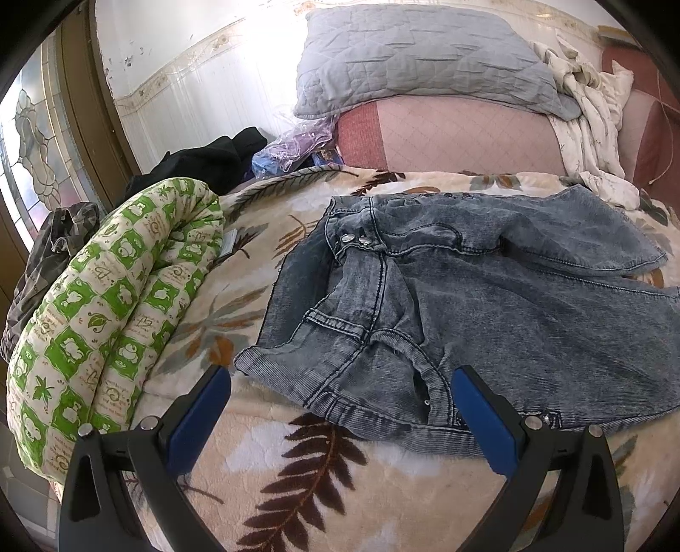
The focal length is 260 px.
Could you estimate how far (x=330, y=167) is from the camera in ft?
1.514

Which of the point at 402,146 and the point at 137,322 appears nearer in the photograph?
the point at 137,322

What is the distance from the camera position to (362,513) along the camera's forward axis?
0.120m

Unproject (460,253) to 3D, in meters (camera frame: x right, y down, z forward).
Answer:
(0.124, -0.040, 0.243)

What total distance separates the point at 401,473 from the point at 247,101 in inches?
37.90

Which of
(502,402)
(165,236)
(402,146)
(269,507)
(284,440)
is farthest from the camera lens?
(402,146)

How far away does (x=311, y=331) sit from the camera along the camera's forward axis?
0.220m

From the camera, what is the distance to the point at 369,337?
0.200m

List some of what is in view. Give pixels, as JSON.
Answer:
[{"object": "rolled green-and-white quilted mat", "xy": [106, 305]}]

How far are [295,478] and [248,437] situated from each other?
0.163 ft

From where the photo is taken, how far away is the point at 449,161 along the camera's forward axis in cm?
44.6

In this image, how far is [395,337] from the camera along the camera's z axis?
0.192 metres

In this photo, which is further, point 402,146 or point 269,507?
point 402,146

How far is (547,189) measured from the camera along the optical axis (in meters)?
0.363

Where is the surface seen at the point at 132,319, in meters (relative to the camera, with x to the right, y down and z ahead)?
(-0.235, 0.030, 0.228)

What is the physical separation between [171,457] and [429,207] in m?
0.306

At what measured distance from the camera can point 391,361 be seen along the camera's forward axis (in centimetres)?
18.1

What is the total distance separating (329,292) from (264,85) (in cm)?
76.7
